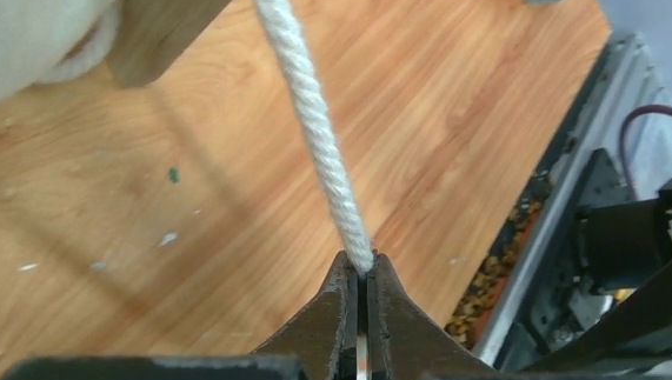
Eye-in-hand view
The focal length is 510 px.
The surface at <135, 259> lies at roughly 19.1 cm from the camera.
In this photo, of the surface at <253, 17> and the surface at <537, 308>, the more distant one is the surface at <537, 308>.
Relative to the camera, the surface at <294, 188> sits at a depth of 23.9 cm.
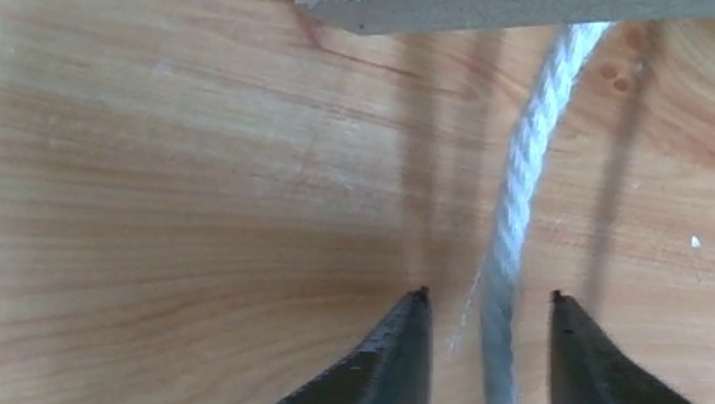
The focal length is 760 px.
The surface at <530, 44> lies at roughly 15.9 cm from the camera.
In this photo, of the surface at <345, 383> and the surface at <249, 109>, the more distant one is the surface at <249, 109>.
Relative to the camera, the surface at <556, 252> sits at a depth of 17.0 cm.
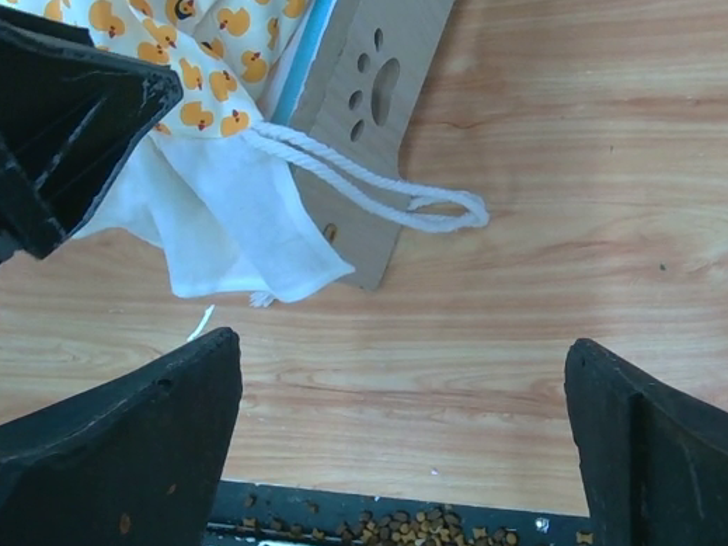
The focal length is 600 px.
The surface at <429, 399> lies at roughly 39.2 cm from the camera.
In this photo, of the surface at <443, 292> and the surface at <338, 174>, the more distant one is the surface at <443, 292>.
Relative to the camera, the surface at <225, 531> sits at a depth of 44.0 cm.
